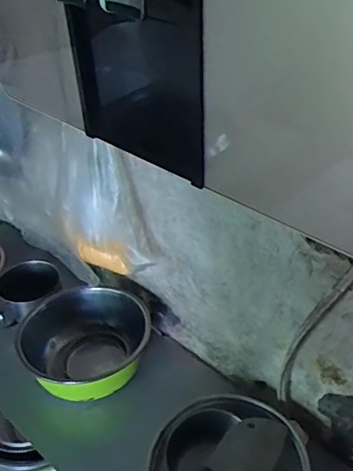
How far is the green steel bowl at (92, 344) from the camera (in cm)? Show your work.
Opposite edges: (15, 340), (149, 340)
Physical size: about 28.1 cm
Size in the image = 149 - 15 = 134 px
Focal length: about 470 px
Depth = focal length * physical size / size in the image = 470 * 28.1 / 134 = 98.6 cm
